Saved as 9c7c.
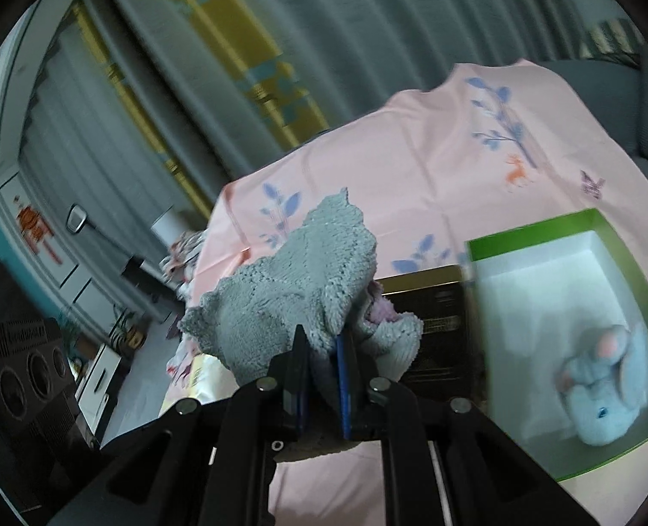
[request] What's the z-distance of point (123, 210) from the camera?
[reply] Point (123, 210) has a depth from the camera of 51.4 inches.
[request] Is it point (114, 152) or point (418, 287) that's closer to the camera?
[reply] Of point (114, 152) and point (418, 287), the one in front from the camera's view is point (418, 287).
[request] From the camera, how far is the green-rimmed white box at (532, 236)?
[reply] The green-rimmed white box at (532, 236) is at a depth of 9.6 inches.
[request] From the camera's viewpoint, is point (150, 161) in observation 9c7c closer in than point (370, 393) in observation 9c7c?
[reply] no
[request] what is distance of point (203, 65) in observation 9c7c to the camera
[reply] Point (203, 65) in observation 9c7c appears at a camera distance of 30.6 inches.
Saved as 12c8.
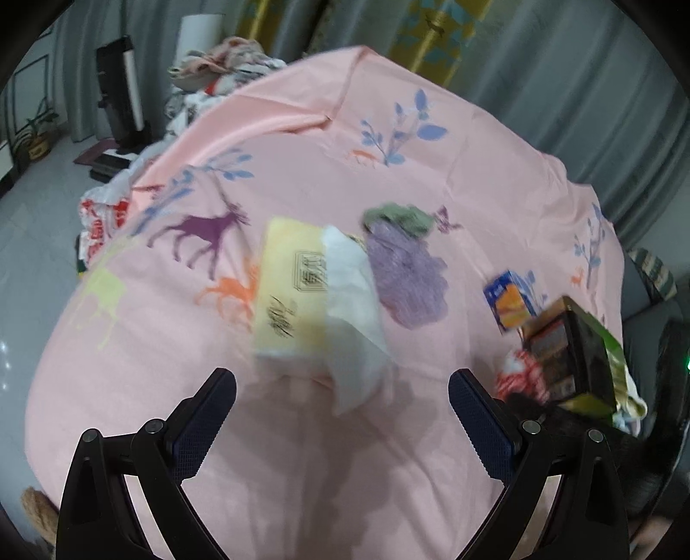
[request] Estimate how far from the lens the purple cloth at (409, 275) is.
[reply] The distance between the camera and the purple cloth at (409, 275) comes out to 9.9 inches.
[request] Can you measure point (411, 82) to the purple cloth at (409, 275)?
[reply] Point (411, 82) and the purple cloth at (409, 275) are 17.7 inches apart.
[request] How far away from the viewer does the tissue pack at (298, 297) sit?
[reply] Along the camera's viewing axis, the tissue pack at (298, 297) is 6.8 inches out.
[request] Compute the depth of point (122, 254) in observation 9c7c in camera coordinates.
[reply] The z-distance from the camera to point (122, 254) in observation 9c7c is 61.6 inches.
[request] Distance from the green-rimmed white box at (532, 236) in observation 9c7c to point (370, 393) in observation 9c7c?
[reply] Straight-line distance, point (370, 393) in observation 9c7c to the green-rimmed white box at (532, 236) in observation 9c7c: 11.8 inches.
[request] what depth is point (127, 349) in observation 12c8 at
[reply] The camera is separated from point (127, 349) in observation 12c8 by 6.0 inches.
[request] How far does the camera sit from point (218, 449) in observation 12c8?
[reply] Seen from the camera, point (218, 449) in observation 12c8 lies at a depth of 5.6 inches.
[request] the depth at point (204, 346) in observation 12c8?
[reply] By my estimate, point (204, 346) in observation 12c8 is 7.1 inches from the camera.
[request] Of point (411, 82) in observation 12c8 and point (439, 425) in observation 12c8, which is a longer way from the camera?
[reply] Between point (411, 82) in observation 12c8 and point (439, 425) in observation 12c8, the one lying at greater depth is point (411, 82) in observation 12c8.
